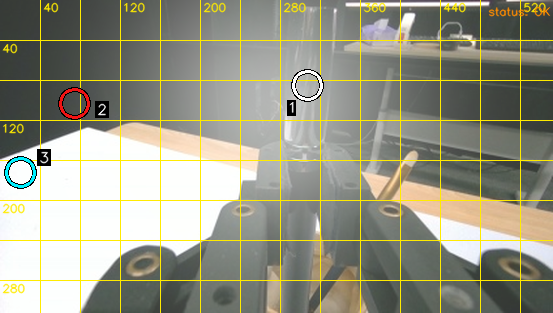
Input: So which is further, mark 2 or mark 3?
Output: mark 2
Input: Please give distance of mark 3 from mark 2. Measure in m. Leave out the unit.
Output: 0.940
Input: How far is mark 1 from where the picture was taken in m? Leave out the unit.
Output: 0.084
